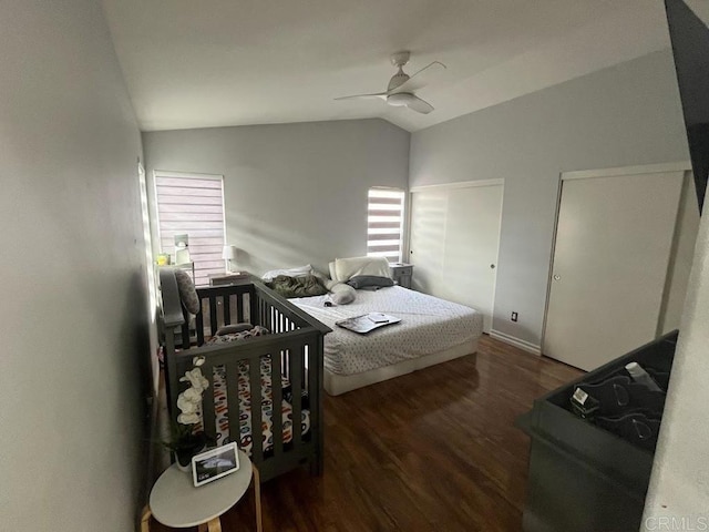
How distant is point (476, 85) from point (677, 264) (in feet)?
8.80

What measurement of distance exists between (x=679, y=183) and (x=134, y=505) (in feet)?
14.0

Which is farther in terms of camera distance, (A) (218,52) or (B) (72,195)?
(A) (218,52)

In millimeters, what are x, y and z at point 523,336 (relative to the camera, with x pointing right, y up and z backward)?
(2061, -858, -3836)

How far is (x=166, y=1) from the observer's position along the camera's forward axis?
1403 millimetres

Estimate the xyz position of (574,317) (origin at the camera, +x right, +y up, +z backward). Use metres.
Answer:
(2.35, -0.55, -3.36)

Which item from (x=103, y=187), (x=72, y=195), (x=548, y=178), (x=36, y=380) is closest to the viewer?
(x=36, y=380)

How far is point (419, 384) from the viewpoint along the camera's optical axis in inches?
117

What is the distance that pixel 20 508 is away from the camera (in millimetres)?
479

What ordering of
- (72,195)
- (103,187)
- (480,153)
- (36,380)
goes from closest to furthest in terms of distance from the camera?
(36,380), (72,195), (103,187), (480,153)

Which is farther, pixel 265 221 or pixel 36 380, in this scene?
pixel 265 221

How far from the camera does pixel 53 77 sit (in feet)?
2.53

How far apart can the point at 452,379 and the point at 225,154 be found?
3.79 metres

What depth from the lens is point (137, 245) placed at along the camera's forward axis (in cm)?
236

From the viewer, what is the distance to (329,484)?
1.85 metres

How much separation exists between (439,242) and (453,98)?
2.03m

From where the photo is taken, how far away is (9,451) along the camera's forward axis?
0.46m

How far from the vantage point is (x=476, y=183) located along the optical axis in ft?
14.0

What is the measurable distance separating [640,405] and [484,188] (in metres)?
3.28

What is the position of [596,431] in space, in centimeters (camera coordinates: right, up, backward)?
(94, -64, -122)

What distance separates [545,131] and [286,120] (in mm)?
3154

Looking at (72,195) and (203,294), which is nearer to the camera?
(72,195)

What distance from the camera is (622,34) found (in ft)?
8.43
